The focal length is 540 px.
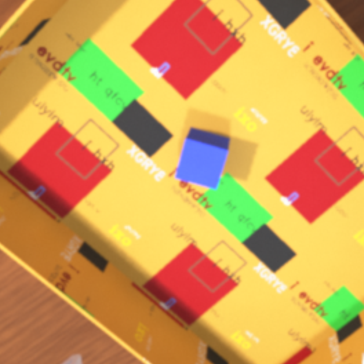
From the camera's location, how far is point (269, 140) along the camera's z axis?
1.139 feet

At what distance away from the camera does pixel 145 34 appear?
1.096 feet

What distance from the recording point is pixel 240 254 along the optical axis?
1.247 ft

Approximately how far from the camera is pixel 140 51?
1.109 feet

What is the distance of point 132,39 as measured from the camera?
33.6 centimetres
